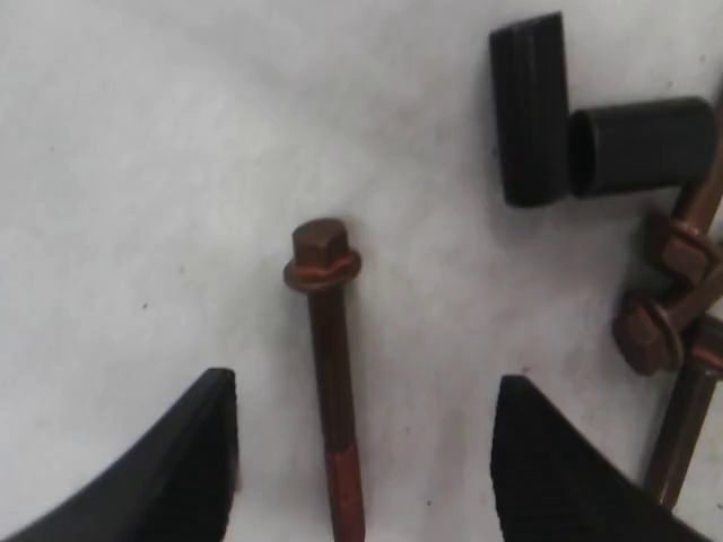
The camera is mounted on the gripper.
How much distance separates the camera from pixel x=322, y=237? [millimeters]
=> Roughly 124 mm from the viewpoint.
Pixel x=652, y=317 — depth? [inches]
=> 5.4 in.
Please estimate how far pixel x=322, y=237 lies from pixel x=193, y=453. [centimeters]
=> Close to 5.2 cm.
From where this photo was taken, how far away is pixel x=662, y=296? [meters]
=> It's roughly 0.139 m from the lens.
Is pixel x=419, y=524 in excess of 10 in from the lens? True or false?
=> false
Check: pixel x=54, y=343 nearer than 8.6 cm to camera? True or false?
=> false
